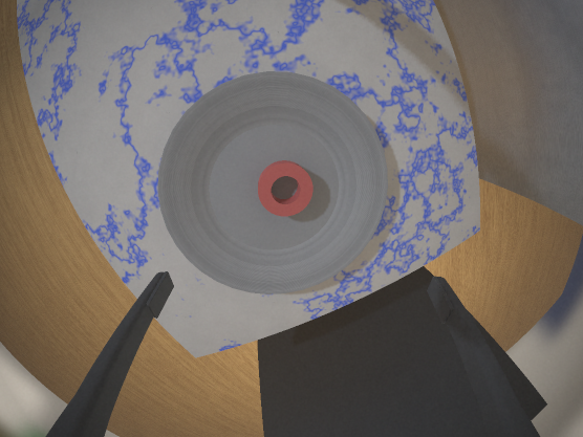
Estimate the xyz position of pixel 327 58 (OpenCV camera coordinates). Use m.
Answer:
(0.040, -0.183, 0.233)

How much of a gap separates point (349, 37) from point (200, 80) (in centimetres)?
17.8

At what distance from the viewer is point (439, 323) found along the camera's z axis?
20.40 inches

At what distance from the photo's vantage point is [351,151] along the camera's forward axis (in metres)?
0.267

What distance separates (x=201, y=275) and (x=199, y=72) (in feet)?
0.844

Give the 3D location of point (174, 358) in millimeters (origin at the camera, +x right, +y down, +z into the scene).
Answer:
(-863, 1027, 1433)

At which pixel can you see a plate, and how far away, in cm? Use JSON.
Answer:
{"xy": [234, 162], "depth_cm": 26.2}

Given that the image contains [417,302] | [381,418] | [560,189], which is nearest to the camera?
[560,189]

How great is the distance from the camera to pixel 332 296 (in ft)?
1.178

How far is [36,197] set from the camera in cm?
86.8

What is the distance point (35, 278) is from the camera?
1040 millimetres

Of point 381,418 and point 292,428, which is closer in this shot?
point 381,418

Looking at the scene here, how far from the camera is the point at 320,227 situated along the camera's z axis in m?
0.307

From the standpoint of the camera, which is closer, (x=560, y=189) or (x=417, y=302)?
(x=560, y=189)

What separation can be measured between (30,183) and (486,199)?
9.537 ft

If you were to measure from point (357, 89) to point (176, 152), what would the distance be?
0.707ft

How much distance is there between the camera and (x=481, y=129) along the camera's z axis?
0.435 m

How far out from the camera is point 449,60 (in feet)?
0.792
